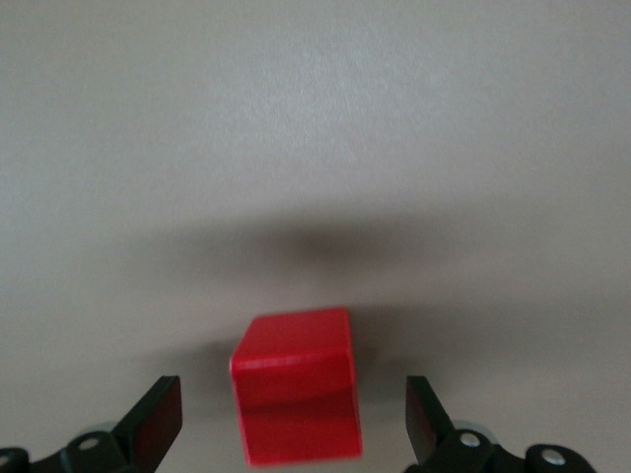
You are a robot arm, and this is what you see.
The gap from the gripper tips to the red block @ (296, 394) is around 13 millimetres.
